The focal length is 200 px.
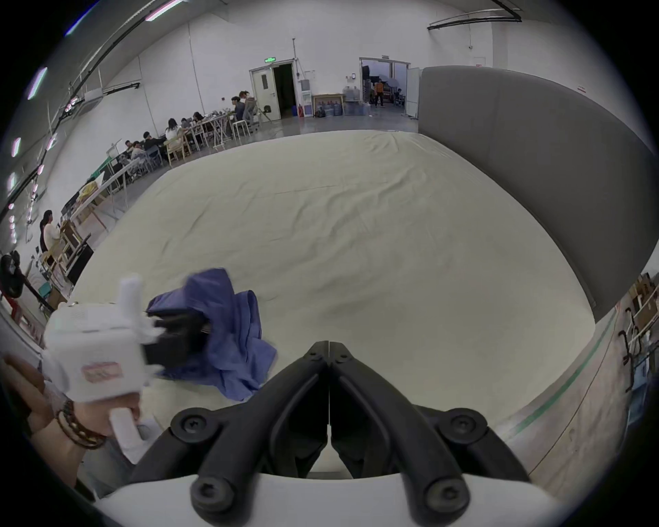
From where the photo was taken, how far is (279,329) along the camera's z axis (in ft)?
0.900

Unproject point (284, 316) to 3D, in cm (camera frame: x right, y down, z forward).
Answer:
(-7.0, 8.1, 28.9)

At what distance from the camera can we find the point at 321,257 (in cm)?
36.2

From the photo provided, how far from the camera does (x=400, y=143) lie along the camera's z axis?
2.792ft

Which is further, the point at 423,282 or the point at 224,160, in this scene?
the point at 224,160

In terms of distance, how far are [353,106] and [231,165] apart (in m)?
6.009

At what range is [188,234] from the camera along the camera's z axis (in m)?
0.453

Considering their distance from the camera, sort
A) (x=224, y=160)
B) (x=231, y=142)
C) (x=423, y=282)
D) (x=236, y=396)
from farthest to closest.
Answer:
(x=231, y=142) → (x=224, y=160) → (x=423, y=282) → (x=236, y=396)

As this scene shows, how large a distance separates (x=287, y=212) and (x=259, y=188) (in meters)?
0.201

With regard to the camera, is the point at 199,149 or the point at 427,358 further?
the point at 199,149

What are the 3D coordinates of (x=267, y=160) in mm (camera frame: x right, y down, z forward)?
(-274, -460, 767)

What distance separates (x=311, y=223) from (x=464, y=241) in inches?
13.80

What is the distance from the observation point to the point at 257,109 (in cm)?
424.2

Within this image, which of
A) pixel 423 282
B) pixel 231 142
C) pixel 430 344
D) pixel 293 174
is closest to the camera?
pixel 430 344

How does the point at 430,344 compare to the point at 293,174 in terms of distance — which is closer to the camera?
the point at 430,344

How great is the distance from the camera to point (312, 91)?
15.436 ft

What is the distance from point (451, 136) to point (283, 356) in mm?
1215

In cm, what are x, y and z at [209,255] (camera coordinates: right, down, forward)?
(-27.3, -1.8, 39.0)

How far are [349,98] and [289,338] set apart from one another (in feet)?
22.726

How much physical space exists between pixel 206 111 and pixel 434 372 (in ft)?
27.844

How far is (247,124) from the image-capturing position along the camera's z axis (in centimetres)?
399.7

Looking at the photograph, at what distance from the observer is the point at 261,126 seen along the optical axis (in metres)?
4.773

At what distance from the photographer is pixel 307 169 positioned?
2.116 feet
